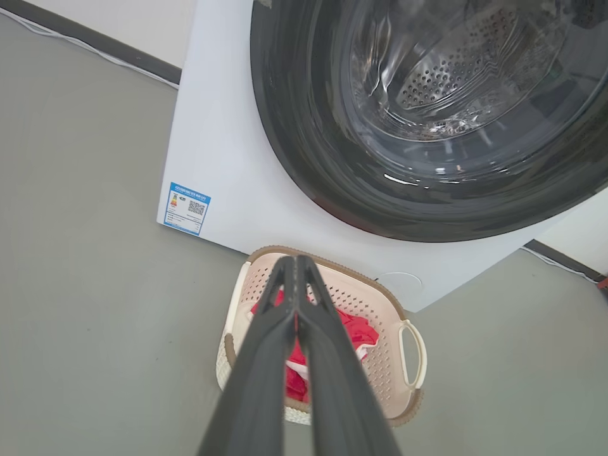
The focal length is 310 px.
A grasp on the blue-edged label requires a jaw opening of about 68 millimeters.
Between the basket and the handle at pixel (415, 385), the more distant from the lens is the basket.
